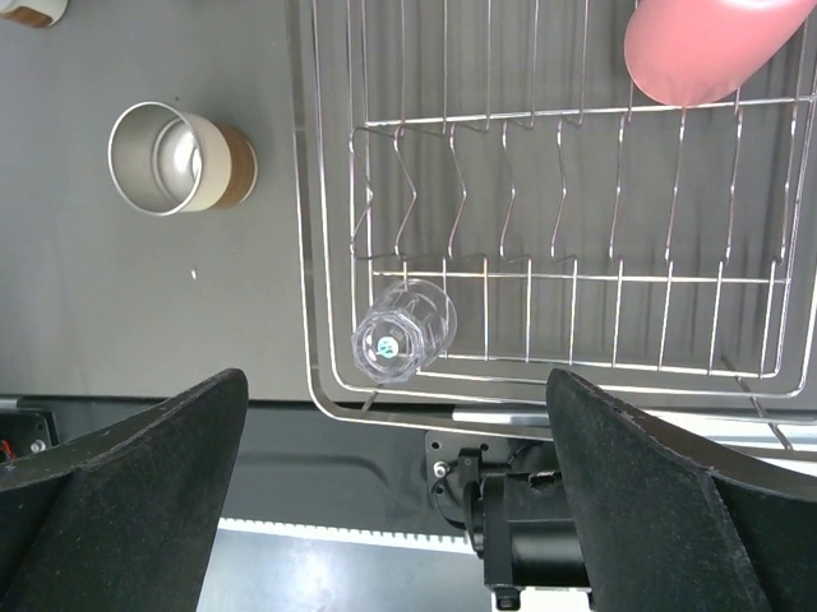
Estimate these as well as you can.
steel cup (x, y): (180,156)
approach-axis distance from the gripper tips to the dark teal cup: not in frame
